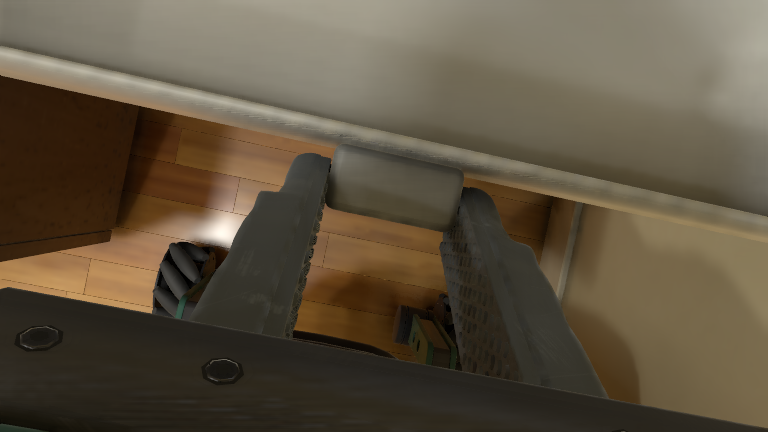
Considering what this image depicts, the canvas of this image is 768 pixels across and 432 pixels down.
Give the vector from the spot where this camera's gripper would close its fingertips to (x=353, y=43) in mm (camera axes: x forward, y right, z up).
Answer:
(8, -11, 55)

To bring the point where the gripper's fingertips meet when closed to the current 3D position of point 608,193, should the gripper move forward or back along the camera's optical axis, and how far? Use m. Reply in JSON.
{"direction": "back", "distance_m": 0.028}

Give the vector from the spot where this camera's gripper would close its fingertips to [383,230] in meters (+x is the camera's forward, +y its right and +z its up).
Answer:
(0.748, -0.002, -0.027)

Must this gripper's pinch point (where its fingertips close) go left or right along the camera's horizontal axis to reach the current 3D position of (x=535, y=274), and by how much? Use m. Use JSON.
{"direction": "right", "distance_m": 0.034}

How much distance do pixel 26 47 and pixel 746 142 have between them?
0.813 feet

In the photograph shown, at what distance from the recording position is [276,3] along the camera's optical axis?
191 mm

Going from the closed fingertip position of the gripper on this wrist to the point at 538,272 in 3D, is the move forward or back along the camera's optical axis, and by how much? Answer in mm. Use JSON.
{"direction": "back", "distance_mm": 50}

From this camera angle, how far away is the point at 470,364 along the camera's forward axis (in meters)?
0.129

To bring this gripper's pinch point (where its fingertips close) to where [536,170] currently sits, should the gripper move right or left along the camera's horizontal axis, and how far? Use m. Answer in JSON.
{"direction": "right", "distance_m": 0.039}

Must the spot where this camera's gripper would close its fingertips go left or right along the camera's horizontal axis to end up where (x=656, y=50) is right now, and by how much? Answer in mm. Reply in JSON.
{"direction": "right", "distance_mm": 95}

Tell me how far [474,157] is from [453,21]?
2.70 inches

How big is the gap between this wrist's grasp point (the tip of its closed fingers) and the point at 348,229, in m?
0.745

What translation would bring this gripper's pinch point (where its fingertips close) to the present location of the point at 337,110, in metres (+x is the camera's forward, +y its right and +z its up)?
(0.008, -0.017, 0.032)

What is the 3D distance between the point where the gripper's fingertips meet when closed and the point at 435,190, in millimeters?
21

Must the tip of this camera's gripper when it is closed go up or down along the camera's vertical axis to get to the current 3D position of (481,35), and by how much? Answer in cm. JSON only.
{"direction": "up", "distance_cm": 5.9}

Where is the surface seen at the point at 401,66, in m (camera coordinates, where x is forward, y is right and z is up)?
(0.196, 0.006, 0.051)

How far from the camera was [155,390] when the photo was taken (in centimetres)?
6.2

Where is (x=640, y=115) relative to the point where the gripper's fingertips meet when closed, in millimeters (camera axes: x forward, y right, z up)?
(18, 90, 32)

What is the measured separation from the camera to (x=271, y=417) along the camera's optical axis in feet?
0.204

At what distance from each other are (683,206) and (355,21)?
0.117 m
